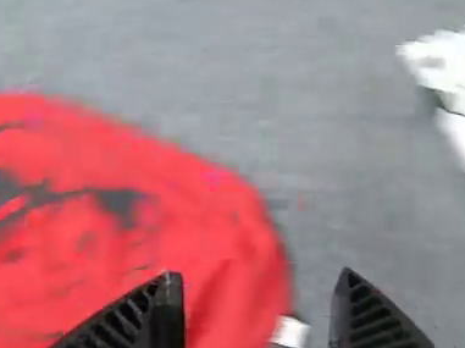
### How wide is the little white tag, so I know how far to open the claw in centimeters? Number only.
2.0

